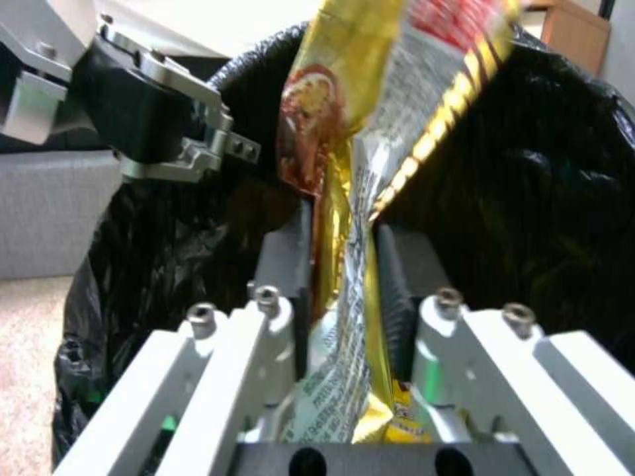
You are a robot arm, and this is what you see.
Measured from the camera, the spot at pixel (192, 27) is 57.4cm away.
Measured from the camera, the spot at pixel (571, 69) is 13.4cm away.
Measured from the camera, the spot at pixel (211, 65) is 62.8cm away.
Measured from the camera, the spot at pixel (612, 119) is 12.9cm away.
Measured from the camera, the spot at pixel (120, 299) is 18.3cm away.
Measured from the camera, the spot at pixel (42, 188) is 53.0cm away.
